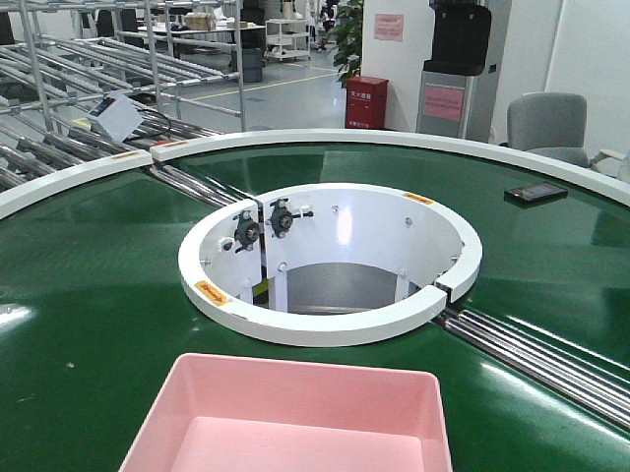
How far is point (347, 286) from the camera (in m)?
2.380
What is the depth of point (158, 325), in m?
0.841
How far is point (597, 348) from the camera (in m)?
0.777
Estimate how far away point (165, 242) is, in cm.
109.3
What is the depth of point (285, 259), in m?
1.320
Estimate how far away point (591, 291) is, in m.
0.926
